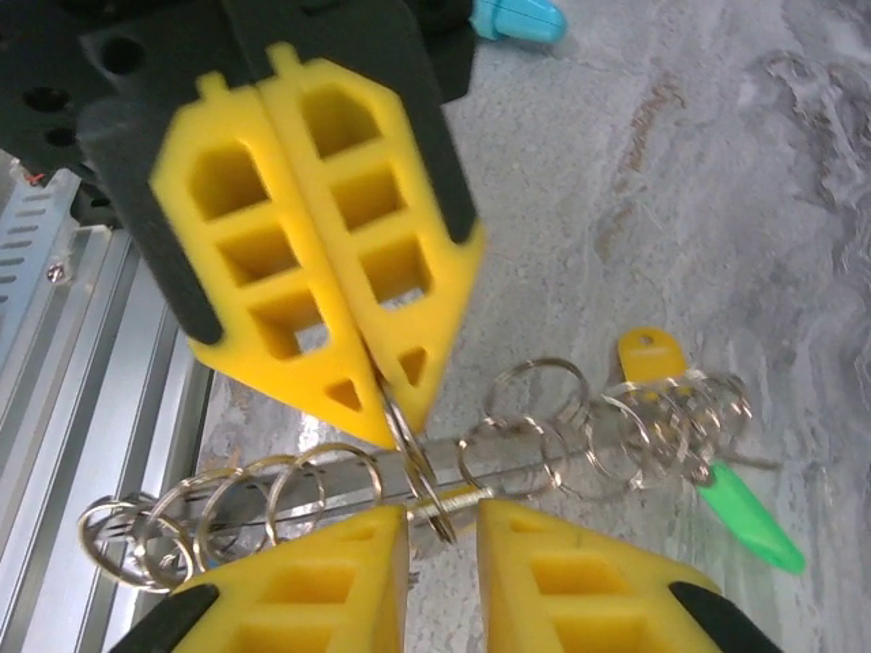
### Find the depth of the green tag at [727, 495]. In metres, please. Format: JSON
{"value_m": 0.155}

### The green tag at [727, 495] left of the gripper? Format: JSON
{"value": false}

